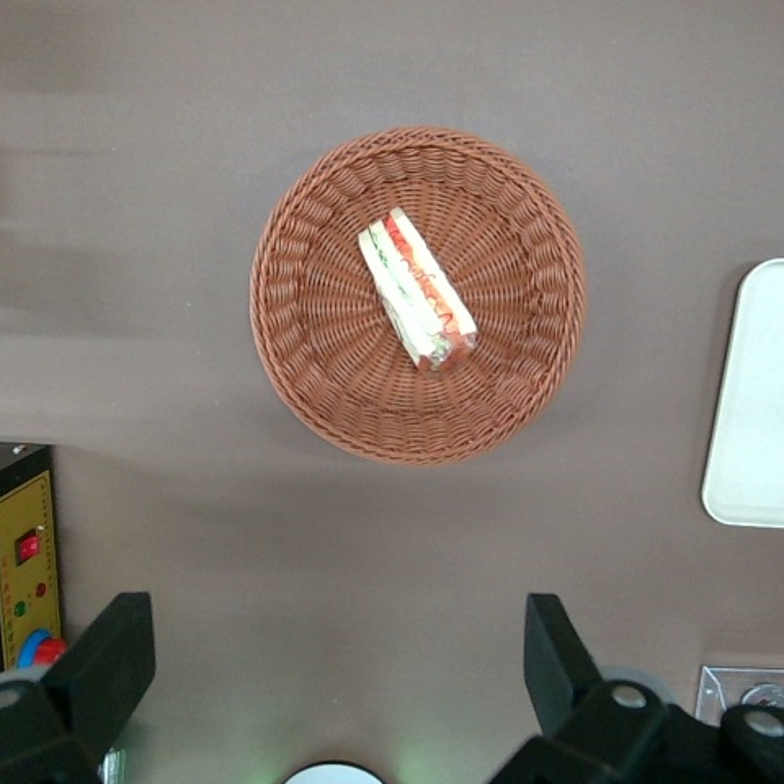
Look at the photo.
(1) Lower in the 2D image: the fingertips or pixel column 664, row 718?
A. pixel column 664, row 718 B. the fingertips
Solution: A
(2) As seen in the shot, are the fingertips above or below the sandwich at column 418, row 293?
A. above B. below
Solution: B
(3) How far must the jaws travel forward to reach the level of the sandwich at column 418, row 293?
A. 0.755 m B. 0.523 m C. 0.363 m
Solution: C
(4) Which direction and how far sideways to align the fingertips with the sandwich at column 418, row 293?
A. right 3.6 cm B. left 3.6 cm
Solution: A
